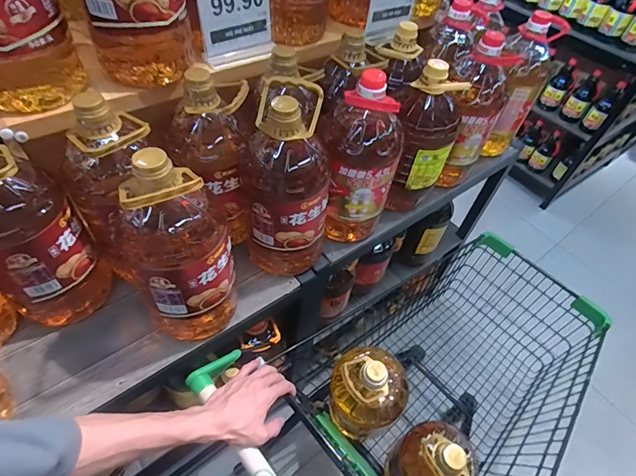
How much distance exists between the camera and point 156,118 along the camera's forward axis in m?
0.716

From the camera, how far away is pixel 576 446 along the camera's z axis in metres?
1.366

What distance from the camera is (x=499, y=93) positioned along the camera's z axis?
83.3 centimetres

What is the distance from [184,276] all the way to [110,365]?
25.9 centimetres

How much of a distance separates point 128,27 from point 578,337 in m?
1.164

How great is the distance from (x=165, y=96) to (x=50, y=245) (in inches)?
12.51

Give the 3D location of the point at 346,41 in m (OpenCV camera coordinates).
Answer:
(0.055, -0.388, 0.757)

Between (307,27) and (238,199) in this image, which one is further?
(307,27)

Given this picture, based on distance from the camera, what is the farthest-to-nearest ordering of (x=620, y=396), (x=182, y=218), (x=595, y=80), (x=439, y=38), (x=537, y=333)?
1. (x=595, y=80)
2. (x=620, y=396)
3. (x=537, y=333)
4. (x=439, y=38)
5. (x=182, y=218)

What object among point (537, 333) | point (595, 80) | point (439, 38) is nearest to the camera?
point (439, 38)

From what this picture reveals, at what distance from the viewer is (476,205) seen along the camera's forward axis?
53.72 inches

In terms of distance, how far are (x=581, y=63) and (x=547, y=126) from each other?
0.329 meters

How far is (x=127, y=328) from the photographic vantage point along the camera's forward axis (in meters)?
0.682

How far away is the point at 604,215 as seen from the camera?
224.5cm

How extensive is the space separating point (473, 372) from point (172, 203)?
96.5cm

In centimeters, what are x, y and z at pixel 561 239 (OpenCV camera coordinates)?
(131.5, 0.9, 209.0)

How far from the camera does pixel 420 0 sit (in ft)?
3.069

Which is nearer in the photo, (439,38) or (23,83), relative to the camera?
(23,83)

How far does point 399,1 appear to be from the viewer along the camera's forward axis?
85.9cm

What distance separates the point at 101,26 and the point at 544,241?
84.65 inches

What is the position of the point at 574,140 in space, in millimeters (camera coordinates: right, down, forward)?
(1336, -511, 2017)

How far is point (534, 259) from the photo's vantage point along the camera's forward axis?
76.89 inches

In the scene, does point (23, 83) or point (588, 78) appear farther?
point (588, 78)
